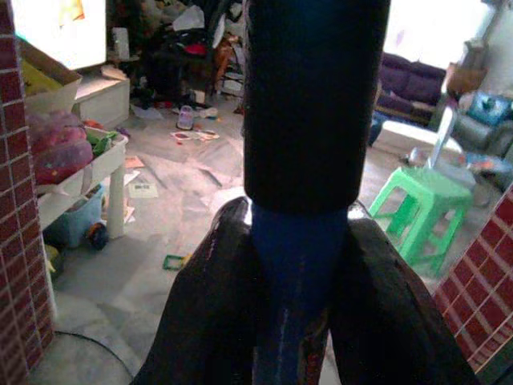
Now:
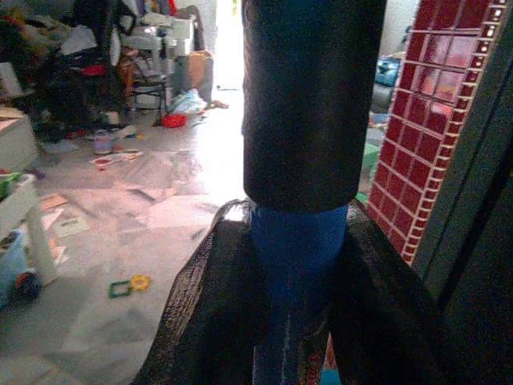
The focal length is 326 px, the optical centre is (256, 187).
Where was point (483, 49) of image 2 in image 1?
out of view
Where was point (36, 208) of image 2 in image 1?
[122, 166]
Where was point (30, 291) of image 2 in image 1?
[98, 241]
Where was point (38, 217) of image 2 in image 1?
[121, 176]
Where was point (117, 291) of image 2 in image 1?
[171, 264]
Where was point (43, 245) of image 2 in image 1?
[118, 201]
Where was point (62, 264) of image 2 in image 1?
[128, 223]
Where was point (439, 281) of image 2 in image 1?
out of view
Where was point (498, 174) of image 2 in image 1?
out of view
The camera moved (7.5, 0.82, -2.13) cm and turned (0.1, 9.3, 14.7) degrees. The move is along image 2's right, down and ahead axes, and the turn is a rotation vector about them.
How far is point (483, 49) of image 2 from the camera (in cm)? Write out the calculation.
In image 1: out of view, so can't triangulate
Depth ≈ 44.3 cm
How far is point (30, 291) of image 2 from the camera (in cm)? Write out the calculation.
In image 1: (98, 241)
Lens distortion: small
Corrected for the turn = (98, 241) rotated by (-0.1, -9.3, -14.7) degrees = (49, 296)
Shift in x = 49 − 30 = 19 px
Pixels from centre = 49 − 256 = -207 px
Depth = (focal length × move right − pixels from centre × move ahead) / shift = (326 × 7.5 − (-207) × (-2.13)) / 19 = (2445 − 440.91) / 19 = 2004.09 / 19 = 105.5 cm
